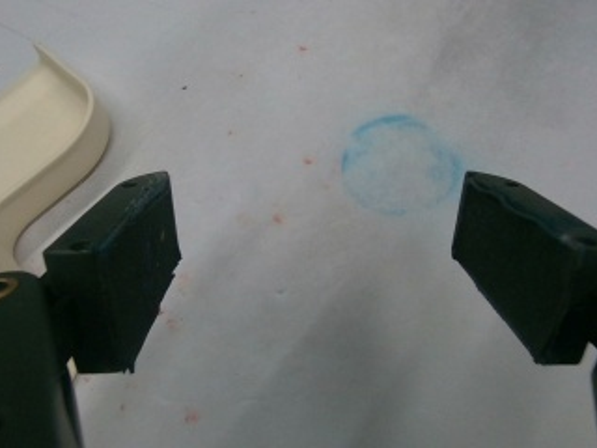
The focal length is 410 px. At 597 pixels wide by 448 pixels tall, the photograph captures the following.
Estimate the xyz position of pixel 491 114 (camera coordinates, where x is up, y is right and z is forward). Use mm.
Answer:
(45, 79, 166)

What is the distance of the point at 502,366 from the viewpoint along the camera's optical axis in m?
0.121

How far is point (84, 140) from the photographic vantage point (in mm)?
177

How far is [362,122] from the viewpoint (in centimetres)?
17.6

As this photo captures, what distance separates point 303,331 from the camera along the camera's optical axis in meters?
0.136

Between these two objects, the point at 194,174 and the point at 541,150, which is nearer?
the point at 541,150

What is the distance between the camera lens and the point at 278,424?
0.406 feet

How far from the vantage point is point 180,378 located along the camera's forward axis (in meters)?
0.135

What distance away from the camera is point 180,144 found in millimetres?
188

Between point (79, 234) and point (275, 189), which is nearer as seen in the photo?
point (79, 234)

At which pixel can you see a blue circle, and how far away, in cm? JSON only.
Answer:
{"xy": [402, 163], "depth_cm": 16.2}

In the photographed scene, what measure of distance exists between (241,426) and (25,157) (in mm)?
171

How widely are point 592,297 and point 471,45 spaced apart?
0.149 meters

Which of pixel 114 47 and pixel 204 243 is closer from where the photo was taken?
pixel 204 243

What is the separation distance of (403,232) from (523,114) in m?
0.072

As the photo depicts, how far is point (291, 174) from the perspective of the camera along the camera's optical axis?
169 millimetres

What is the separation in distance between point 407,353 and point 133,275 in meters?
0.087

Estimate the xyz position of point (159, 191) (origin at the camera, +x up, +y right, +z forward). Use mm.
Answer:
(8, -34, 100)
